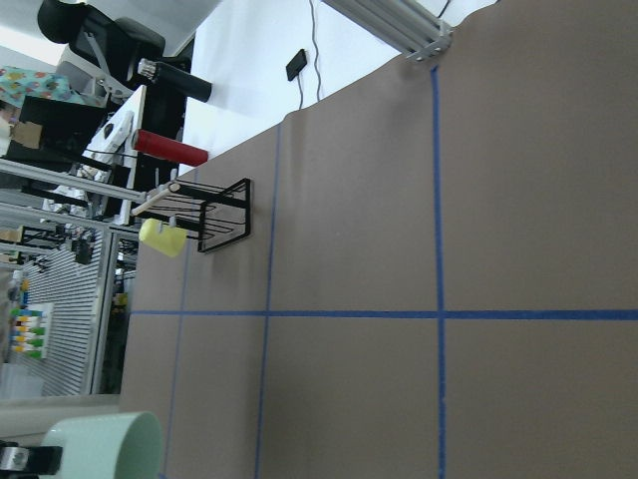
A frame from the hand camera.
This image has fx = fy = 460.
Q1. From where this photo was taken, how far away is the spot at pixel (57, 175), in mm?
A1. 1375

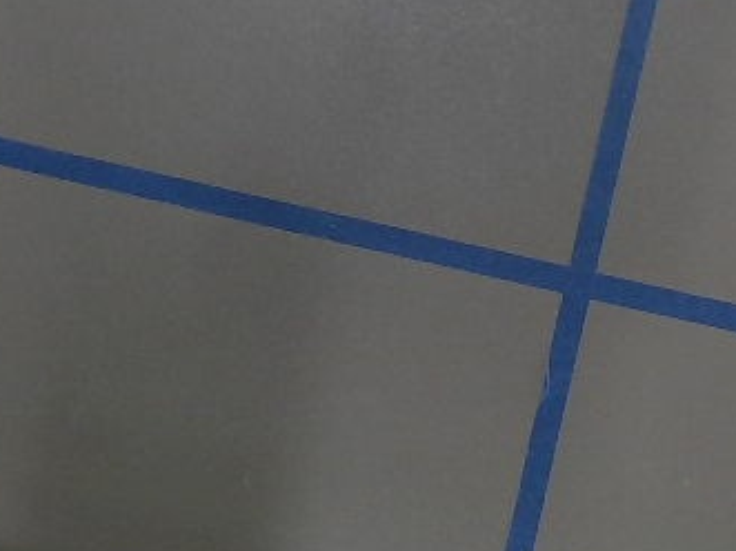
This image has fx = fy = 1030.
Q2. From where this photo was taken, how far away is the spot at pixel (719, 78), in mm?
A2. 387

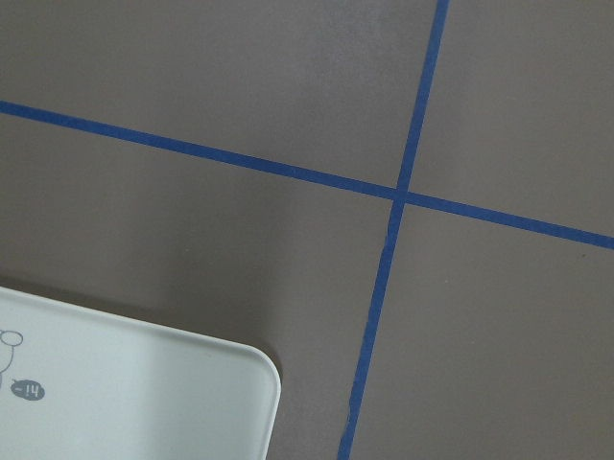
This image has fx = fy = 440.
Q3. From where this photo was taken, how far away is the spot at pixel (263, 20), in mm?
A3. 383

